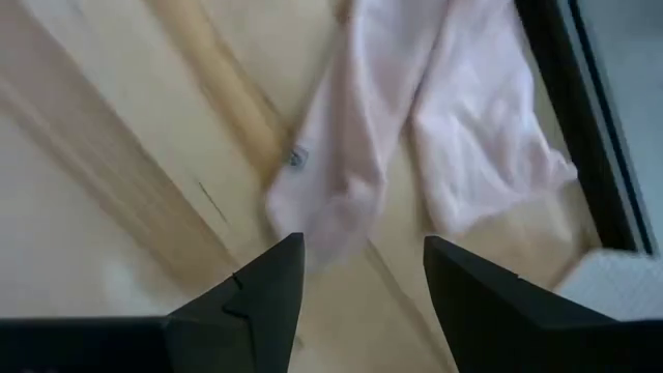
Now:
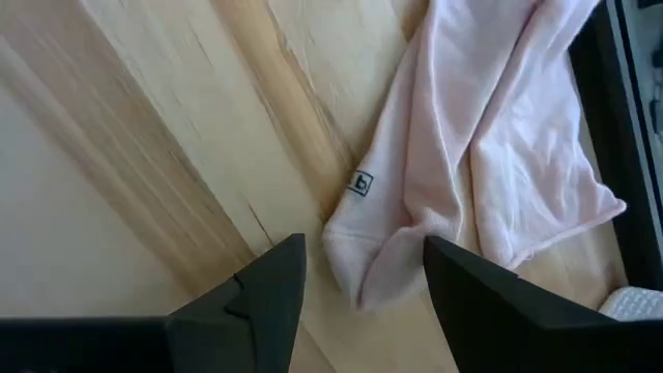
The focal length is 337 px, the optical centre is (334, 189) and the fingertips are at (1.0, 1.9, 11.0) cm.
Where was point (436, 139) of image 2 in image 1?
[362, 119]
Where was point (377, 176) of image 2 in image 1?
[312, 150]
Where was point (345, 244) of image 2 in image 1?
[285, 211]
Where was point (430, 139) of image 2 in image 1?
[357, 119]
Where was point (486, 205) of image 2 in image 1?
[430, 176]
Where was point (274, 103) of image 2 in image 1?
[212, 90]
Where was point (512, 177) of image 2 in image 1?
[457, 148]
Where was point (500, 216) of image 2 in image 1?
[446, 186]
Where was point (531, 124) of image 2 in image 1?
[478, 95]
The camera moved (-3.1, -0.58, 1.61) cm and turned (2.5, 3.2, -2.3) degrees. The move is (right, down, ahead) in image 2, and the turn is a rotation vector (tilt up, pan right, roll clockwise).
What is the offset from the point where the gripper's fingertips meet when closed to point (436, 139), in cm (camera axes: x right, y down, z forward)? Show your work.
Same point in image 1: (362, 119)
Lens distortion: small
Without the rotation = (362, 119) rotated by (-2.5, -3.2, 2.3) degrees = (345, 135)
Shift in x = 345 − 436 = -91 px
Pixels from centre = 345 − 334 = 11 px
Depth = (focal length × move right − pixels from centre × move ahead) / shift = (337 × (-3.1) − 11 × 1.61) / (-91) = (-1044.7 − 17.71) / (-91) = -1062.41 / (-91) = 11.7 cm
Right of the camera = (x − centre x) × depth / focal length = (436 − 334) × 11.7 / 337 = 3.5 cm
Down from the camera = (y − centre y) × depth / focal length = (139 − 189) × 11.7 / 337 = -1.7 cm
Offset = (right, down, depth) − fingertips = (3.5, -1.7, 11.7) − (1.0, 1.9, 11.0) = (2.5, -3.6, 0.7) cm
Between the fingers? no
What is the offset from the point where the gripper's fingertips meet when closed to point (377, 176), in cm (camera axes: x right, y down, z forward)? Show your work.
Same point in image 1: (312, 150)
Lens distortion: small
Without the rotation = (312, 150) rotated by (-2.5, -3.2, 2.3) degrees = (294, 163)
Shift in x = 294 − 377 = -83 px
Pixels from centre = 294 − 334 = -40 px
Depth = (focal length × move right − pixels from centre × move ahead) / shift = (337 × (-3.1) − (-40) × 1.61) / (-83) = (-1044.7 − (-64.4)) / (-83) = -980.3 / (-83) = 11.8 cm
Right of the camera = (x − centre x) × depth / focal length = (377 − 334) × 11.8 / 337 = 1.5 cm
Down from the camera = (y − centre y) × depth / focal length = (176 − 189) × 11.8 / 337 = -0.5 cm
Offset = (right, down, depth) − fingertips = (1.5, -0.5, 11.8) − (1.0, 1.9, 11.0) = (0.5, -2.4, 0.8) cm
Between the fingers? no
